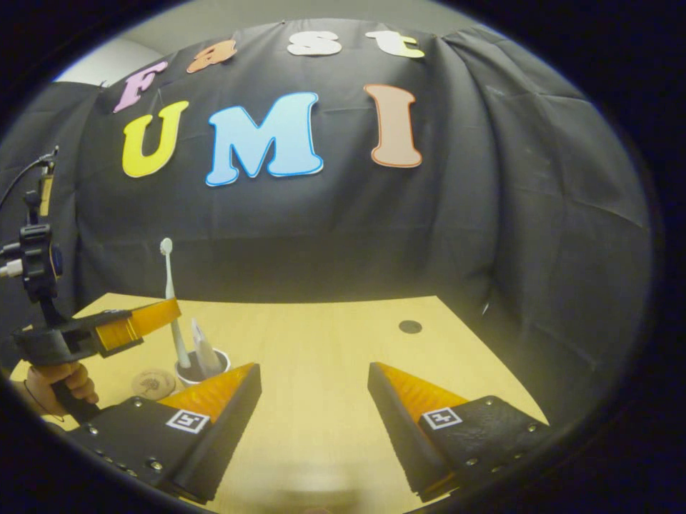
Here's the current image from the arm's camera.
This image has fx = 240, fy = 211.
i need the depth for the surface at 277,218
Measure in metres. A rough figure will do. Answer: Its depth is about 0.61 metres.
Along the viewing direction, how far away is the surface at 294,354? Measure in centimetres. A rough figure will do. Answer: 37 centimetres or so.
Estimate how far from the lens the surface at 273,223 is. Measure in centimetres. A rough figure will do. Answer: The depth is 61 centimetres.
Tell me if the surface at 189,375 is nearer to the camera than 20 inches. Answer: Yep
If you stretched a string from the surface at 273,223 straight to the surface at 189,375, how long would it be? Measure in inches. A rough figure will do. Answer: Close to 19 inches.
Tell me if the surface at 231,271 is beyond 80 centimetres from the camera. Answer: Nope
